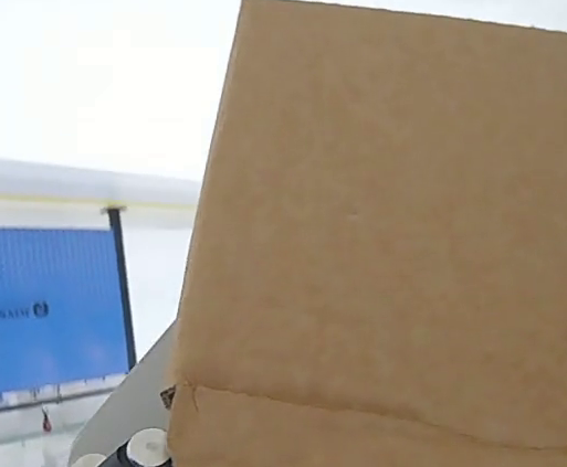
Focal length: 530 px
Operator: Given the point at (x=85, y=248) and the point at (x=86, y=41), return the one farther from the camera.
Robot: The point at (x=85, y=248).
Operator: Range to the point at (x=77, y=257) in m? Roughly is fine.
Robot: Approx. 2.8 m.
Operator: What margin of depth does the point at (x=38, y=194) have over the point at (x=105, y=22) in m? Roughly is fine.
Robot: Approx. 2.4 m.
Operator: What's the distance from my viewpoint to the point at (x=176, y=69) in m? Roughly is fine.
Robot: Approx. 0.3 m.
Operator: Using depth, how far is the point at (x=86, y=41) from the point at (x=85, y=248) in m? Roughly is fine.
Robot: Approx. 2.8 m.
Operator: Could you tell me how far apart the point at (x=77, y=257) and the point at (x=38, y=194) really are in m? Roughly is fine.
Robot: Approx. 0.4 m.
